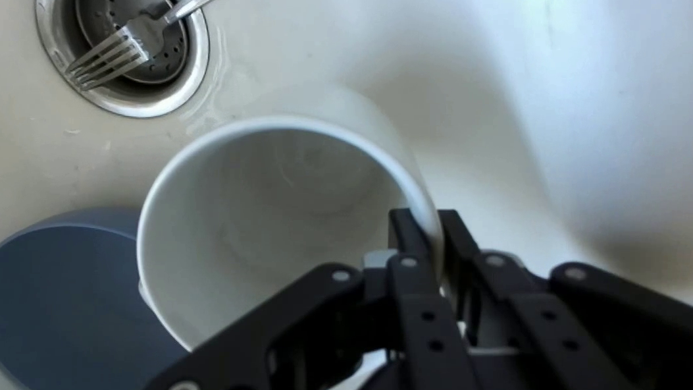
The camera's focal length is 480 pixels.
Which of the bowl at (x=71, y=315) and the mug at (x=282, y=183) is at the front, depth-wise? The mug.
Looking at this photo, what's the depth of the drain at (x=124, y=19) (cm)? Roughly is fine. About 33 cm.
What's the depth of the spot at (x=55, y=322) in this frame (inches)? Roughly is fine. About 15 in.
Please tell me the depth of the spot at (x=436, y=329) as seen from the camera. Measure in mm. About 94 mm.
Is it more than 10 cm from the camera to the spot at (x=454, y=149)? Yes.
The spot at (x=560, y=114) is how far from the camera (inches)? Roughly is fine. About 5 in.
